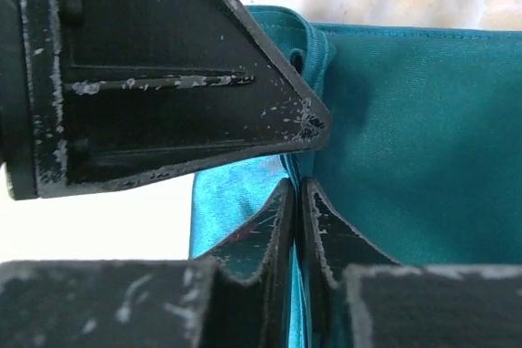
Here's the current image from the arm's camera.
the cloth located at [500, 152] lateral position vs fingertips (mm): right by 64
